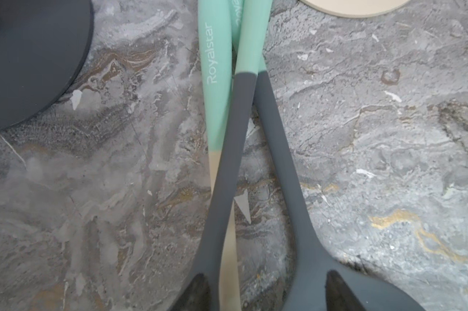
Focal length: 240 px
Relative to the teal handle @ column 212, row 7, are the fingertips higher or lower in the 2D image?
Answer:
lower
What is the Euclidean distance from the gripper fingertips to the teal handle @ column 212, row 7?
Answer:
14.3cm
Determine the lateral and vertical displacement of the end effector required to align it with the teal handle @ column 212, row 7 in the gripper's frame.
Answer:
left by 3.3cm, up by 9.2cm
